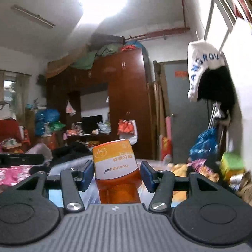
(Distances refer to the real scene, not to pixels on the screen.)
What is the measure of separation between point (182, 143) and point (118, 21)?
2.83m

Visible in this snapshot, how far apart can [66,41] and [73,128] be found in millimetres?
2259

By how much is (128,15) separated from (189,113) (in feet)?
7.59

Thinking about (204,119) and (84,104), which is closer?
(204,119)

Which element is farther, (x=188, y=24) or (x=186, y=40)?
(x=186, y=40)

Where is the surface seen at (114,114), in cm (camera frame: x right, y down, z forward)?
(-21.7, -21.5, 268.8)

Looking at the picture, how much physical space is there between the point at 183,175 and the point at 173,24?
3.00m

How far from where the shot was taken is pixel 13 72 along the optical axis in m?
2.68

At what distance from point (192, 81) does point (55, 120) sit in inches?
113.19

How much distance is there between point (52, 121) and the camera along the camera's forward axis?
2.92 metres

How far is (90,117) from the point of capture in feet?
10.32

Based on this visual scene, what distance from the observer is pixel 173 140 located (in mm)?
2565

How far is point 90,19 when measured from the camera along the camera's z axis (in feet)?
7.77

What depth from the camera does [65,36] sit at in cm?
281.9

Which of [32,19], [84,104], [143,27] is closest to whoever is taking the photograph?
[32,19]

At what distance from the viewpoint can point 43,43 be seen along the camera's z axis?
9.229 ft

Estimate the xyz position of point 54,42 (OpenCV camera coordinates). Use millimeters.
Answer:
(-1795, -2169, 2923)

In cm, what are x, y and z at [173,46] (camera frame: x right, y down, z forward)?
(102.4, -169.0, 265.6)

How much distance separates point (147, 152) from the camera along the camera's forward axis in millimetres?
2477

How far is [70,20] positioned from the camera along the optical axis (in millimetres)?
2289

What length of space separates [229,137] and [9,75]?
174.14 inches

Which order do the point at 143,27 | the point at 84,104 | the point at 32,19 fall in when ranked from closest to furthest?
the point at 32,19 → the point at 143,27 → the point at 84,104
